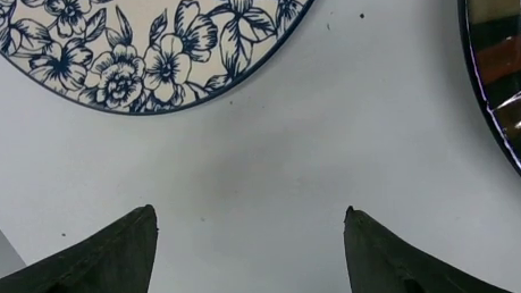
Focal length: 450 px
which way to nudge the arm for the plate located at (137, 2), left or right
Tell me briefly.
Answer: To grasp the plate located at (137, 2), the jaws have to slide left.
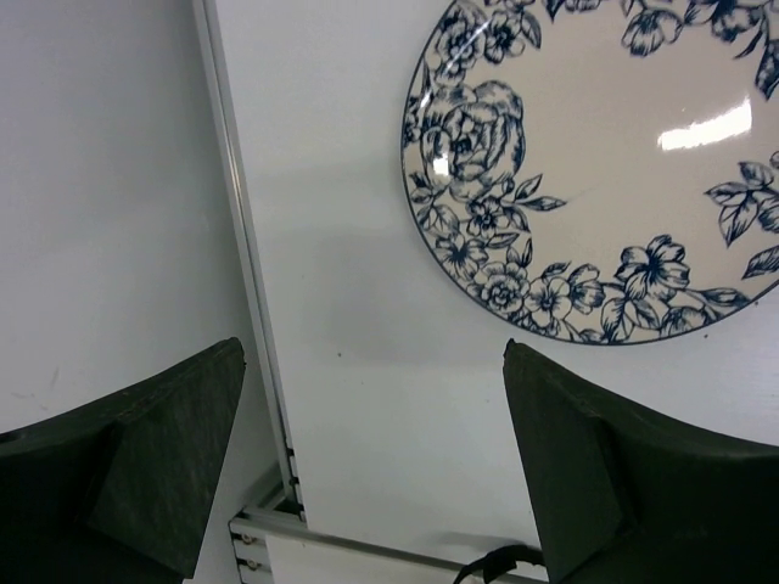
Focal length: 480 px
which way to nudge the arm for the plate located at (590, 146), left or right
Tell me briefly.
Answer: To grasp the plate located at (590, 146), the jaws have to slide right.
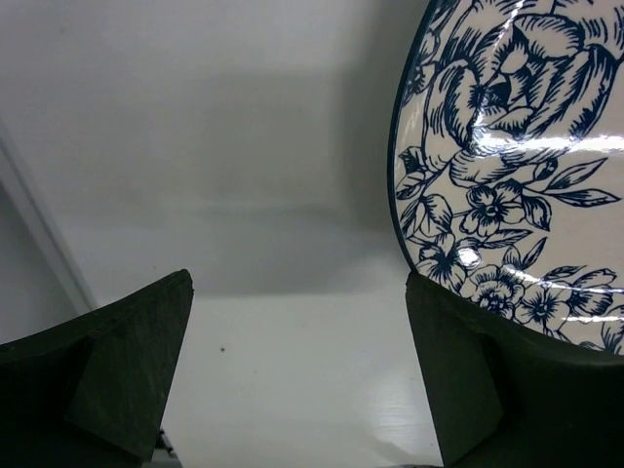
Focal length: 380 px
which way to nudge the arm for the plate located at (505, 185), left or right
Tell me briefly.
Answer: To grasp the plate located at (505, 185), the jaws have to slide right.
